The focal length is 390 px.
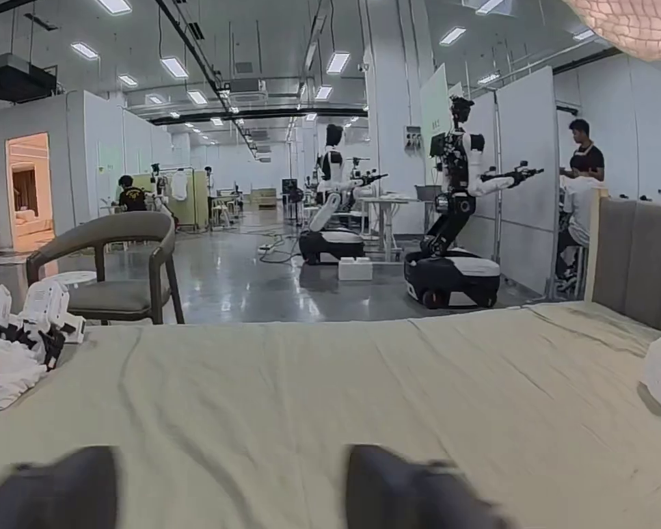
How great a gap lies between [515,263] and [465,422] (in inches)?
123.20

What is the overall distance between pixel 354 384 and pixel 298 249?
436.7 cm

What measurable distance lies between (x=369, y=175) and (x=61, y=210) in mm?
5624

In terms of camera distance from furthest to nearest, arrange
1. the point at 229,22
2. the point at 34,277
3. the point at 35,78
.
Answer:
1. the point at 229,22
2. the point at 35,78
3. the point at 34,277

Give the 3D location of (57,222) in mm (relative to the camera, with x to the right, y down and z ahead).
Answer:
(-5022, -855, 5950)

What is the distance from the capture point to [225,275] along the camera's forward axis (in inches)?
155.32

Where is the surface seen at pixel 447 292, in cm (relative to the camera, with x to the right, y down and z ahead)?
(84.2, 19.3, 272.9)

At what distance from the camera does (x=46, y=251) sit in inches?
51.89

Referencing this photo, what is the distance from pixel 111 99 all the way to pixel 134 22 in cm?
195.4

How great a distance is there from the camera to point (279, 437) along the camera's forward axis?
1.729ft

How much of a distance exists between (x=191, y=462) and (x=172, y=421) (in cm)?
11.6

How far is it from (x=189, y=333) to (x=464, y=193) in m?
2.409

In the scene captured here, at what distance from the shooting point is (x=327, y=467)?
46.8 cm

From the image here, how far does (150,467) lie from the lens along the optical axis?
16.75 inches

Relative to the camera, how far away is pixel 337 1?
239.10 inches

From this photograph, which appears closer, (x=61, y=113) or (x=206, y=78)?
(x=61, y=113)

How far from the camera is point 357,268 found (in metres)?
3.642

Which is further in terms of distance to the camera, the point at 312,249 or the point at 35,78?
the point at 35,78

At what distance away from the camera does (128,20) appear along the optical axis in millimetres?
5522

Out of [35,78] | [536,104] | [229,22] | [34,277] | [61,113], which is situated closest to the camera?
[34,277]

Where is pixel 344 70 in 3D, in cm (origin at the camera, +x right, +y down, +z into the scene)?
(44.1, -388.2, 729.0)

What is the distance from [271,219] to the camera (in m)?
7.497
